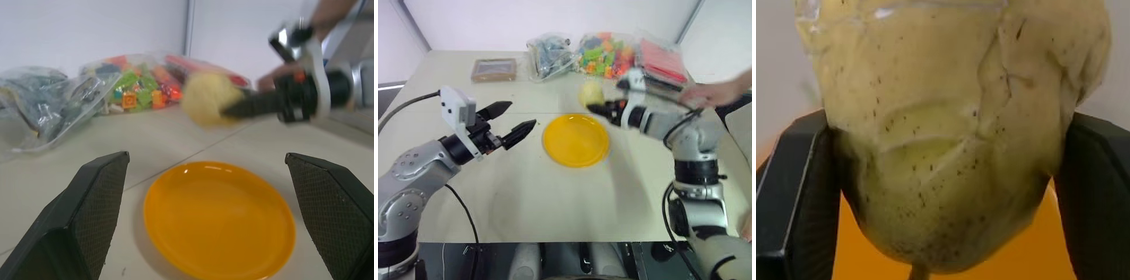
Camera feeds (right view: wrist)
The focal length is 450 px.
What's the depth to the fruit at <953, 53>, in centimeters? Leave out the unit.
6.8
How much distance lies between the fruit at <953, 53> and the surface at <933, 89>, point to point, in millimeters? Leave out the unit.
6
